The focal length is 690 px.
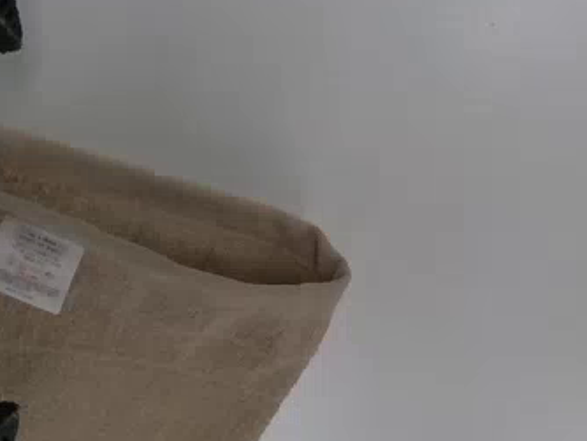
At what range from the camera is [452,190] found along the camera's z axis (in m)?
0.31

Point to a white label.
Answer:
(30, 267)

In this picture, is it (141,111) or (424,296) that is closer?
(141,111)

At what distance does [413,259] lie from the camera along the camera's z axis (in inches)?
12.61

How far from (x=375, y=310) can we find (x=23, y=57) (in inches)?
7.52

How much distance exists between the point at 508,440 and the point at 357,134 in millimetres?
256

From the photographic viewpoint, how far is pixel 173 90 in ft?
0.78

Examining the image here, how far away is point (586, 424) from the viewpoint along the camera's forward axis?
17.97 inches

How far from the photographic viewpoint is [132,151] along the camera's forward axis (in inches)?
9.58

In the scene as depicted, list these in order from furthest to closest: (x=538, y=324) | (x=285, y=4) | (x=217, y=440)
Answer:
1. (x=538, y=324)
2. (x=217, y=440)
3. (x=285, y=4)

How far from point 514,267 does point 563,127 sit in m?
0.08

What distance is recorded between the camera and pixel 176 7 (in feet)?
0.74

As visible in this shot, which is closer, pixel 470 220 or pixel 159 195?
pixel 159 195

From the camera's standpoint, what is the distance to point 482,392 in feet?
1.29

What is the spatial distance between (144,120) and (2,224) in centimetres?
5.8

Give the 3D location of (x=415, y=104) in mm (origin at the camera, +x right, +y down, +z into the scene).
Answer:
(49, -47, 278)

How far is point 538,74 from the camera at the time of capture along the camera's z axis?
0.29 metres

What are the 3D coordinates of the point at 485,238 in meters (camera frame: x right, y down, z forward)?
(0.092, 0.008, 0.332)
